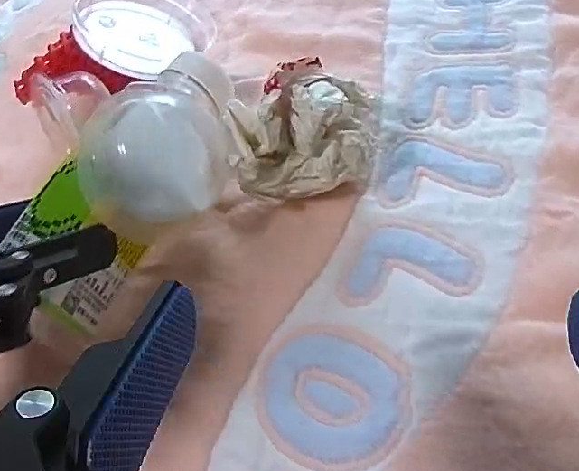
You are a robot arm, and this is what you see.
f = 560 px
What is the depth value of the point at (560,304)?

About 0.181 meters

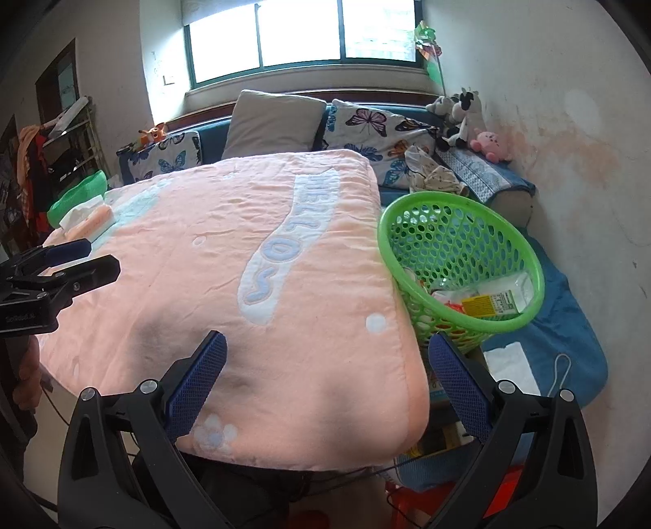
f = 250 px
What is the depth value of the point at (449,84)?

About 1.200 meters

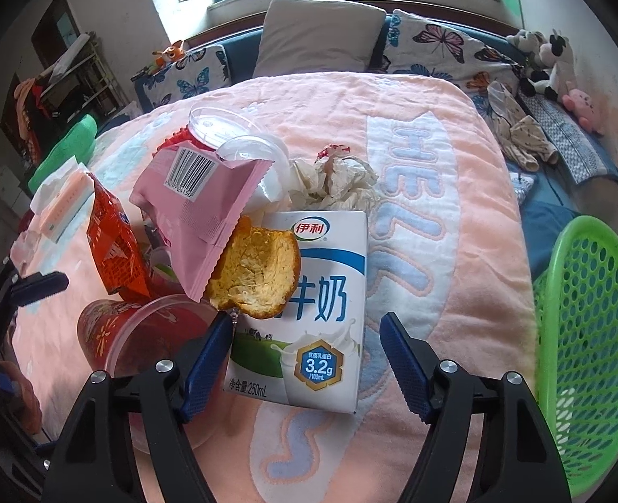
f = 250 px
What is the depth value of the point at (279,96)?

About 0.333 meters

